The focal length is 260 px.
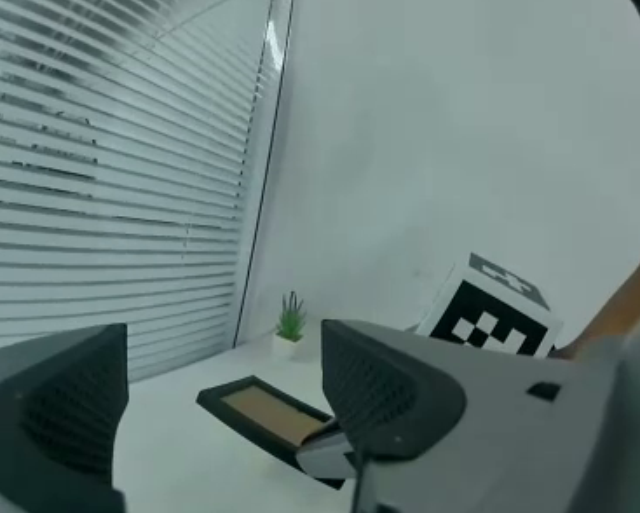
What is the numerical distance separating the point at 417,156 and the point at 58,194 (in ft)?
2.435

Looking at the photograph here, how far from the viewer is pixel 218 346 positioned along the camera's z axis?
57.4 cm

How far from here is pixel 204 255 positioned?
0.472 m

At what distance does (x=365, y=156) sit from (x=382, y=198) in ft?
0.379

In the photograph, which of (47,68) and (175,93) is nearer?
(47,68)

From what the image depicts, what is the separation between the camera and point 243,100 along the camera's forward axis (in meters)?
0.472

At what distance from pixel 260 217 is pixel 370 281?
31.9 centimetres

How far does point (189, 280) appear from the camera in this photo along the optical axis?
1.466ft

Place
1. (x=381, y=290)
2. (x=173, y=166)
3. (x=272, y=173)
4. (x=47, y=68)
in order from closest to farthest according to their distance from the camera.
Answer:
1. (x=47, y=68)
2. (x=173, y=166)
3. (x=272, y=173)
4. (x=381, y=290)

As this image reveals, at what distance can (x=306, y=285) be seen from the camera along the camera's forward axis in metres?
0.698

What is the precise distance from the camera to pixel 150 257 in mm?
361

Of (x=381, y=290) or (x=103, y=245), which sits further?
(x=381, y=290)

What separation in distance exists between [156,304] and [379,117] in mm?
672

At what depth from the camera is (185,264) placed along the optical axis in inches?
16.95

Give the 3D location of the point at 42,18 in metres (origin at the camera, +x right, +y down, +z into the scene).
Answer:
(-0.295, -0.260, 0.105)

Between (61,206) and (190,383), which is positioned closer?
(61,206)

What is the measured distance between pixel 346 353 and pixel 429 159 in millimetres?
680

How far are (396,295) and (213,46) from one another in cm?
69.5

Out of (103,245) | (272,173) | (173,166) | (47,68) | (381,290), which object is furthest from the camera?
(381,290)

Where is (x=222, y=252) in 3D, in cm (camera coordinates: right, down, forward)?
(-19.7, -0.4, 51.7)

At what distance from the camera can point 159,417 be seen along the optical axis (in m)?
0.308

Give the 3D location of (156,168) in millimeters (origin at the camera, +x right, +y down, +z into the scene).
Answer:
(-245, -129, 329)

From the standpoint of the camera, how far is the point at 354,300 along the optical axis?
0.699m
